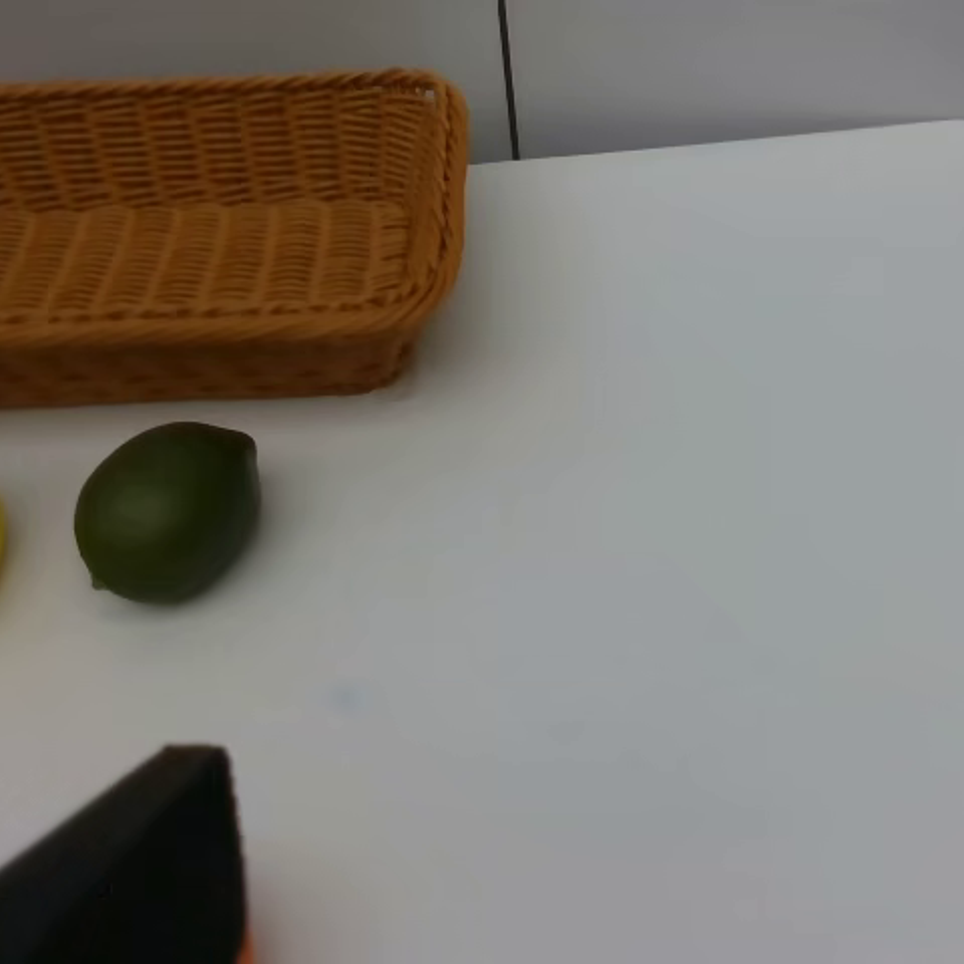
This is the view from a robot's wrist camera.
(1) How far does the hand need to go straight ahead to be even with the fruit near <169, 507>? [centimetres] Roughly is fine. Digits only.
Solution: 31
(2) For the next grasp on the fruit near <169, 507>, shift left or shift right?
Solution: left
